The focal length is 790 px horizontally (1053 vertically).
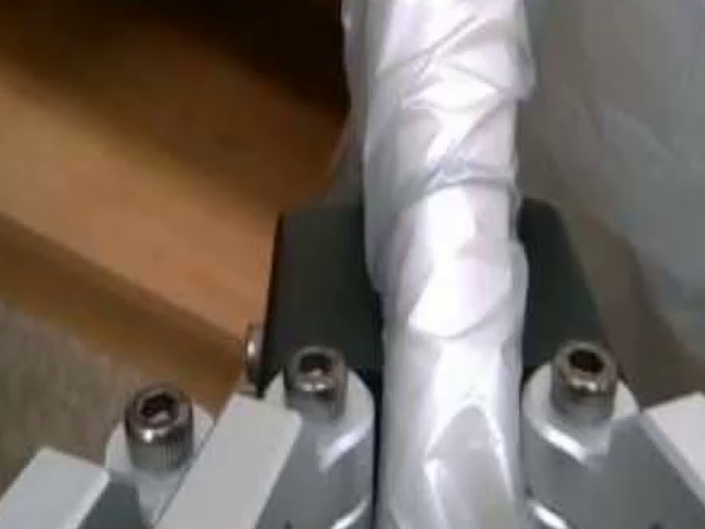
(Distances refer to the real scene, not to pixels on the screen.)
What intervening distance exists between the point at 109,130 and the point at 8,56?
0.257 ft

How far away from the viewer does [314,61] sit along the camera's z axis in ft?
2.098

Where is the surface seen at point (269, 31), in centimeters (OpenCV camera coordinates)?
(-6.8, -14.5, 63.8)

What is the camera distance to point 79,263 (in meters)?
0.469

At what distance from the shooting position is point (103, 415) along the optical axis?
0.493 metres

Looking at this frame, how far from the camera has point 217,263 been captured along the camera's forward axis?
0.497m

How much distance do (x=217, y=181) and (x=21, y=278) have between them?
0.132m

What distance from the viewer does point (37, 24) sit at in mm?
540

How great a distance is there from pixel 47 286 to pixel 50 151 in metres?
0.064

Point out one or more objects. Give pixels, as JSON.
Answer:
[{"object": "trash can", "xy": [436, 127]}]

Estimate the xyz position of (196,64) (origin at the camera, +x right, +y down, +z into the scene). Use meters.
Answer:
(-0.117, -0.113, 0.583)

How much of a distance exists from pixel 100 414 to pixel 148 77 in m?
0.183

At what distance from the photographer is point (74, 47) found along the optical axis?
1.785 feet

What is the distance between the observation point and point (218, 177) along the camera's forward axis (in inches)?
21.04

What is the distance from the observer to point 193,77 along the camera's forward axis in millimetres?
576
